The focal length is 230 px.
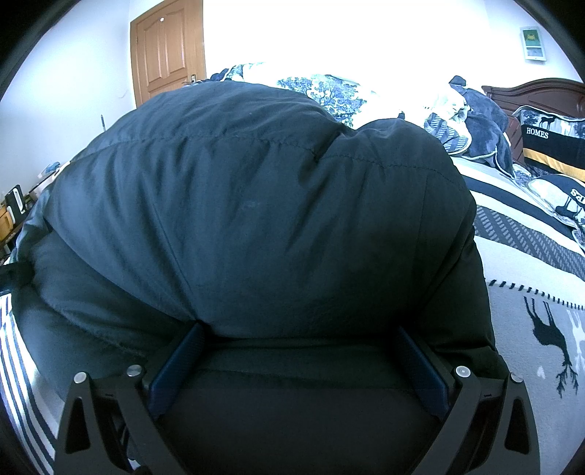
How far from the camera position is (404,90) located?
0.473 m

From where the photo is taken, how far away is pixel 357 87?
1.669 feet

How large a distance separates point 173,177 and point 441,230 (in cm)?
10.7

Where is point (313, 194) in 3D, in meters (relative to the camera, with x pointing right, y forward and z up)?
(0.006, 0.073, 0.021)

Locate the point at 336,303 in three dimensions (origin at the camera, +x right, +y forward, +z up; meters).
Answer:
(0.015, 0.083, -0.018)

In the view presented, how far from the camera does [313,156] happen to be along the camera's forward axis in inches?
2.91

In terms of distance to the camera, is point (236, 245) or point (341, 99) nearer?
point (236, 245)

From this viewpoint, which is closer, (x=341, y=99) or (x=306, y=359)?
(x=306, y=359)

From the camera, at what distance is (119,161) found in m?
0.078

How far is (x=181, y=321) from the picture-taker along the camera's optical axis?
96 mm

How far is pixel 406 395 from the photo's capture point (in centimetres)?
6.8

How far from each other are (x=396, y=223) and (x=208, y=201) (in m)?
0.068

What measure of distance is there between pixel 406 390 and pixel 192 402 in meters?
0.083

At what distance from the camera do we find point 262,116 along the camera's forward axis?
0.080 meters

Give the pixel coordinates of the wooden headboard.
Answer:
(530,91)

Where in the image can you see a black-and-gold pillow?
(548, 146)

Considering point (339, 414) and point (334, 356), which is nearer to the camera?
point (339, 414)

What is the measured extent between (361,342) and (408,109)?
25.83 inches

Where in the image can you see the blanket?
[548,329]

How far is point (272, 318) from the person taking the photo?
8.7 centimetres
